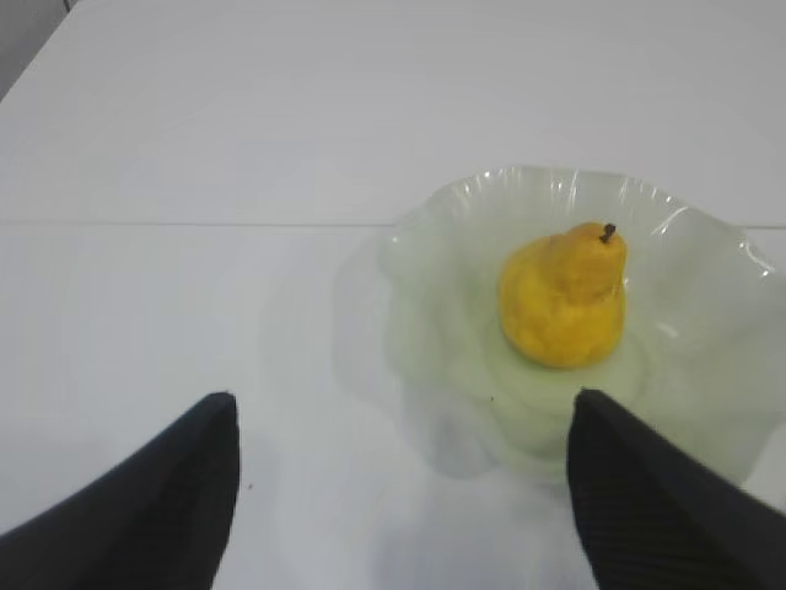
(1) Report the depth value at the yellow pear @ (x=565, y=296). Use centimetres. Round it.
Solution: Roughly 30 cm
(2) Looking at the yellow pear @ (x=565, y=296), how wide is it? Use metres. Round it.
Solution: Roughly 0.07 m
